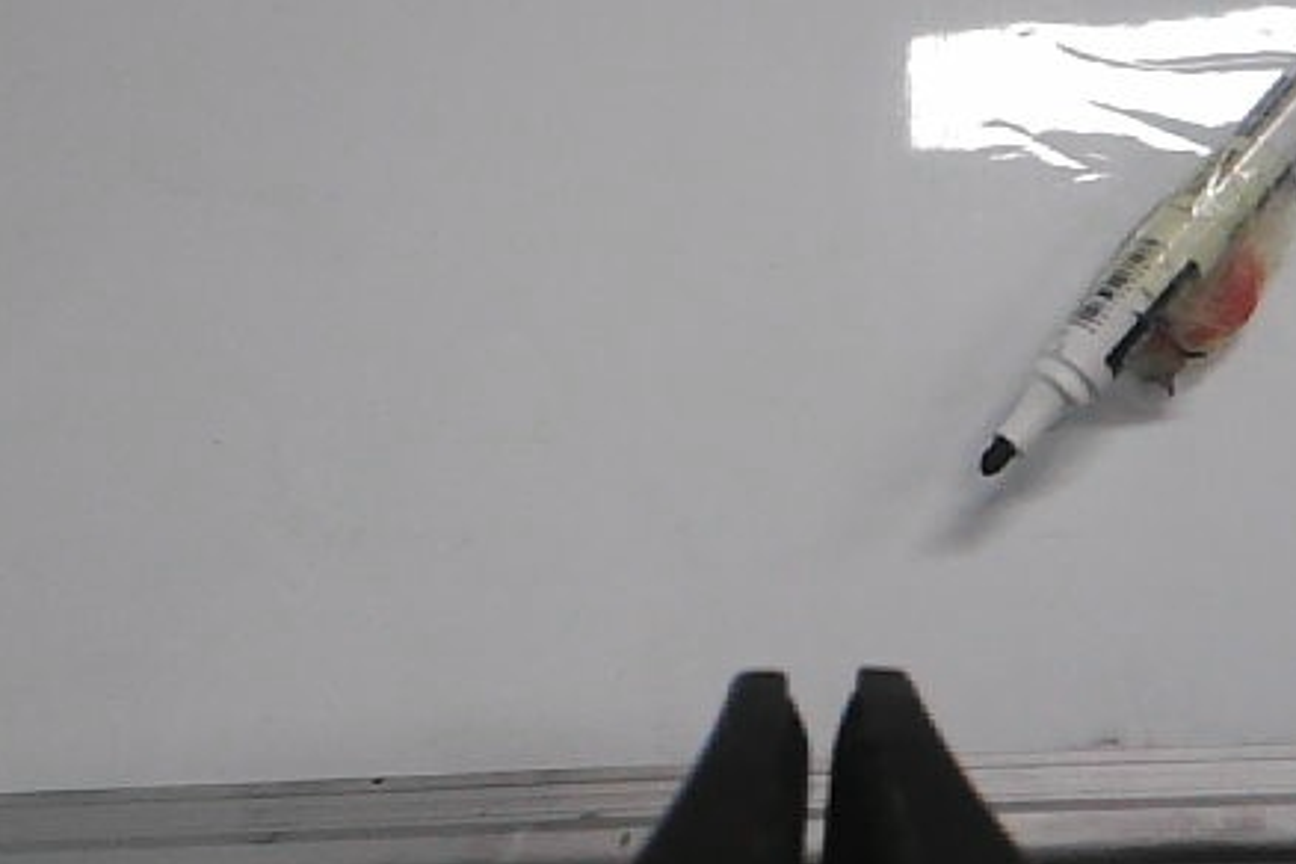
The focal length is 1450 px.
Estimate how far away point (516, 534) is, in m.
0.30
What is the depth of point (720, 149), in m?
0.32
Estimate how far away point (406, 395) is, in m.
0.31
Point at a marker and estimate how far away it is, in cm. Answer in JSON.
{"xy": [1182, 241], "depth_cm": 28.7}
